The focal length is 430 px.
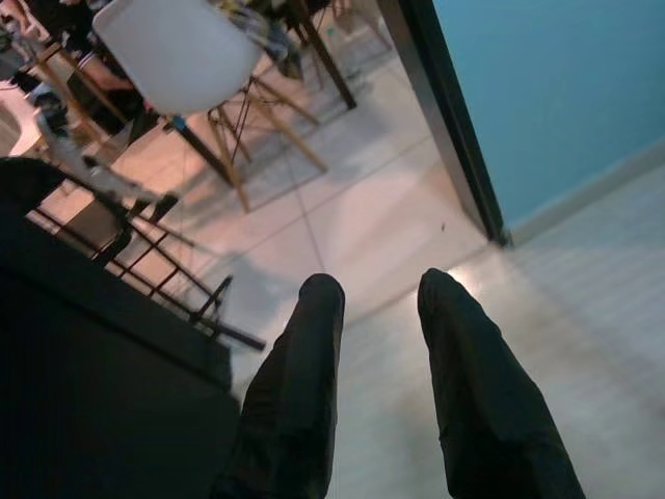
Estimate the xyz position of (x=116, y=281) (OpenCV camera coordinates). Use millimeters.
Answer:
(-448, 70, 870)

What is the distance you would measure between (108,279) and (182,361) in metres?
0.23

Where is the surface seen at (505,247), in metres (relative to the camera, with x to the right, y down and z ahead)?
(0.385, 0.002, 0.951)

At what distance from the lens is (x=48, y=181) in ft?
3.36

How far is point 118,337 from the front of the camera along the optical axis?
0.79 metres

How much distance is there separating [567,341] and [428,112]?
0.51 metres

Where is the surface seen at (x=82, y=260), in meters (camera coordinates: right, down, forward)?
(-0.490, 0.026, 0.822)

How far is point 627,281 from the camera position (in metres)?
0.80

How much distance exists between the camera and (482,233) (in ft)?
3.29

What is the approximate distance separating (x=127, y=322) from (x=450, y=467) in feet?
2.87

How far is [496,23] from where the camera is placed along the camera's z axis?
24.12 inches

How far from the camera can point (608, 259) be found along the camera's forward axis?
0.83 metres

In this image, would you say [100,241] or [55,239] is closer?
[55,239]

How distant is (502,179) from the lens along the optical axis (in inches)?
32.60

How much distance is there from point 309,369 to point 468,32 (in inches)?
26.39

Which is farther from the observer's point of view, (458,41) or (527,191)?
(527,191)

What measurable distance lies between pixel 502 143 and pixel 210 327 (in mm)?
827

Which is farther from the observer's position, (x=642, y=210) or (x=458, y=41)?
(x=642, y=210)

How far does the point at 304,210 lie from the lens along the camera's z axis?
140.6cm

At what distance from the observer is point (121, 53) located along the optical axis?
108.9 cm

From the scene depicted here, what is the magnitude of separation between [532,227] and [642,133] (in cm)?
27.1
